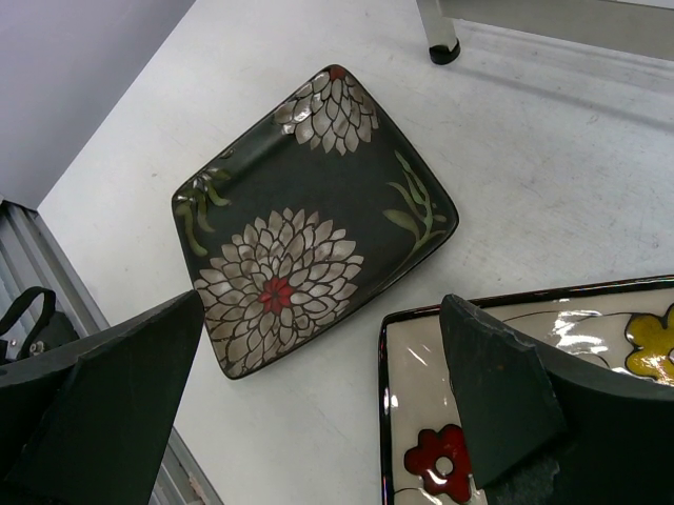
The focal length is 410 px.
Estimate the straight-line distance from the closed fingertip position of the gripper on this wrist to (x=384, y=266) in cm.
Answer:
12.8

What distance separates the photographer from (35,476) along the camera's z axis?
7.0 cm

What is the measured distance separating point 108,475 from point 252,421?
0.213 meters

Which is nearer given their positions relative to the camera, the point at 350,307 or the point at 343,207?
the point at 350,307

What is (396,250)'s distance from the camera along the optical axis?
0.272 m

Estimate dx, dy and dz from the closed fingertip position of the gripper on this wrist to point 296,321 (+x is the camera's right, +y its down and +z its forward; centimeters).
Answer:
(-2.2, 2.7, 13.7)

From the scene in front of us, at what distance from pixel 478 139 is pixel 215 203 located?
221mm

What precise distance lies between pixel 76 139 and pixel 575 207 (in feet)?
1.992

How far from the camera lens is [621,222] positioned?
0.766 feet

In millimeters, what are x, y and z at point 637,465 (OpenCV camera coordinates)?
(41, 28, 56)

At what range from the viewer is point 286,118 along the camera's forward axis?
0.346 metres

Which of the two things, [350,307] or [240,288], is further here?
[240,288]

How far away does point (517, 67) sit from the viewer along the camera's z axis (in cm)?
29.4

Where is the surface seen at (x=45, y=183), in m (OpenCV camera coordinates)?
(-0.403, -0.104, 0.564)

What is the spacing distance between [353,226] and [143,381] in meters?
0.209

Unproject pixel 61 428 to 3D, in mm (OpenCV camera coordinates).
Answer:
(-51, 31, 75)

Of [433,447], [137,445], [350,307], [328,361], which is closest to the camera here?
[137,445]

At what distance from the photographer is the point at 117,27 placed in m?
0.522

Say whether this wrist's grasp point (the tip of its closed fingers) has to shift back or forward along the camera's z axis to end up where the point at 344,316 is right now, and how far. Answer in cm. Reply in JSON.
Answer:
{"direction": "forward", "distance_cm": 10.8}

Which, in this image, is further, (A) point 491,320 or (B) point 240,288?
(B) point 240,288

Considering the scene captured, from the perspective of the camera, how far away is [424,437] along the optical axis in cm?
22.7

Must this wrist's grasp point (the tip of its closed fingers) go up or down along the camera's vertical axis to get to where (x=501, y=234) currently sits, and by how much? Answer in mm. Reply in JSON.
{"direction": "up", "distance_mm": 32}

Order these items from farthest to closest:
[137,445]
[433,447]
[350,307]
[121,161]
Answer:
[121,161], [350,307], [433,447], [137,445]

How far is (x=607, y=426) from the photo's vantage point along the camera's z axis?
59mm

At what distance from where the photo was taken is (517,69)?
293 millimetres

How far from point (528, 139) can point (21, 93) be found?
1.865 feet

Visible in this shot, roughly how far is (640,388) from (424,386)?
17.7 centimetres
